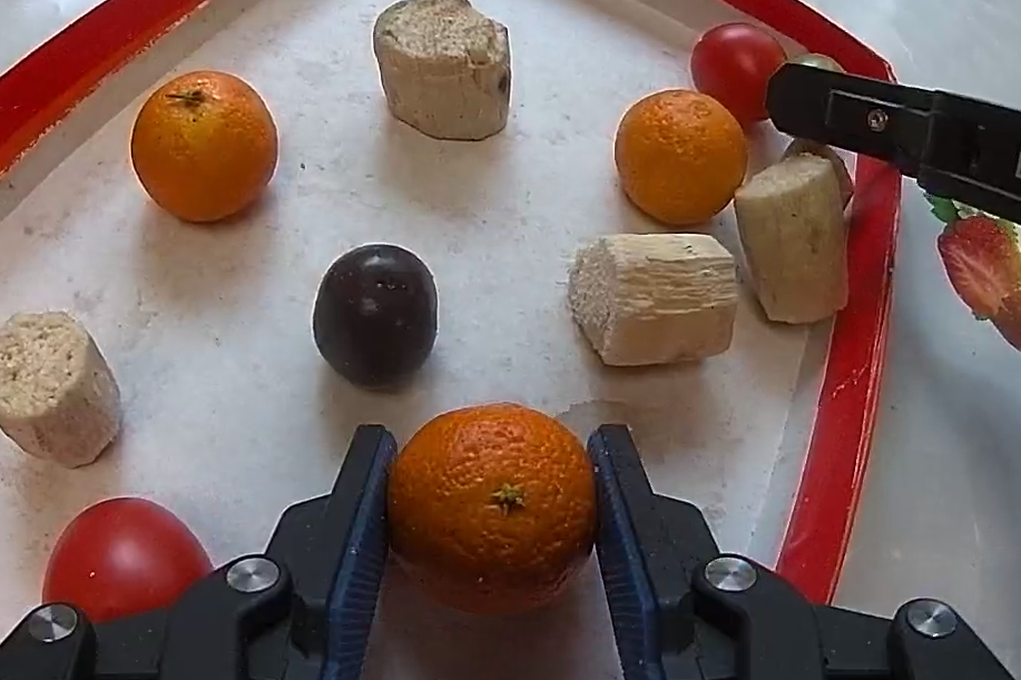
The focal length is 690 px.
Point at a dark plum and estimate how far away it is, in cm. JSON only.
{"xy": [375, 313], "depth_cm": 12.5}
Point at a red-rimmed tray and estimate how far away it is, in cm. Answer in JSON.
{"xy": [109, 15], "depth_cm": 15.3}
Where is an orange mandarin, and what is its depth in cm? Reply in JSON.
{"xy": [492, 503], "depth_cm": 9.9}
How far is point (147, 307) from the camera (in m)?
0.138
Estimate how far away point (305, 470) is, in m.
0.126
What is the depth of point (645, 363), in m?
0.139
